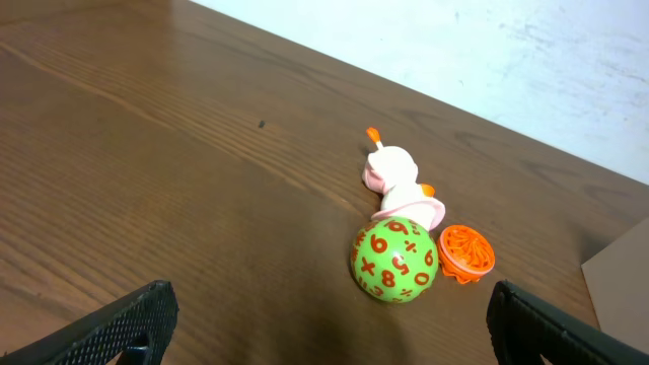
Input: In top-left-origin pixel coordinates, is the y of the orange disc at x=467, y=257 minus the y of the pink-and-white duck-like toy negative or positive?
Output: positive
Input: Suppose the green ball was the goal and the gripper had been traveling to the left as the camera sees it. Has it stopped short or overshot?
Output: overshot
Input: Suppose the image is cut in two down the middle and only the right piece is saved. Is the orange disc in the saved piece?
Output: yes
Input: Which way, right or left, should you tell someone standing behind the camera and facing the same way to turn so the orange disc is straight ahead?
Output: right
